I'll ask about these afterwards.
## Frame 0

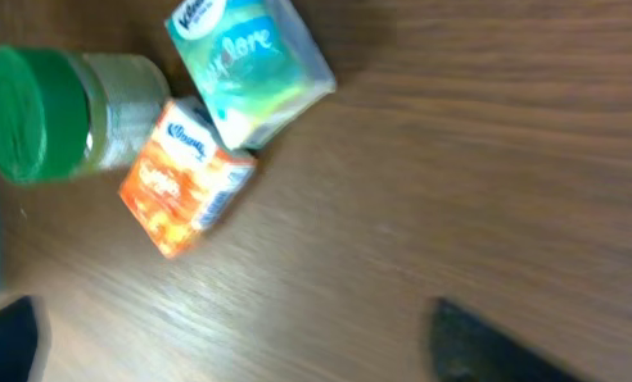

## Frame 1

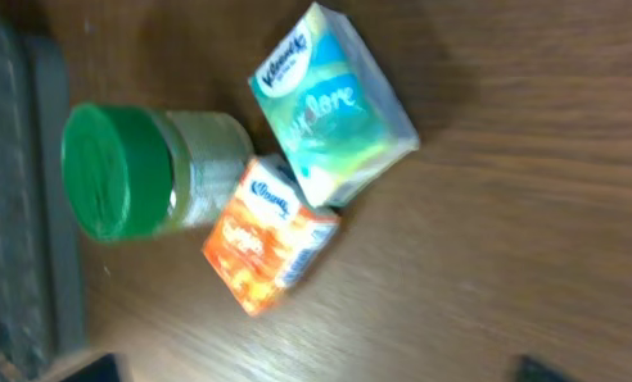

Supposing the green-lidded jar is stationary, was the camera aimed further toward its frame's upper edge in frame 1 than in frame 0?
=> yes
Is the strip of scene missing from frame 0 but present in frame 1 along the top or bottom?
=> top
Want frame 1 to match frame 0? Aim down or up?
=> down
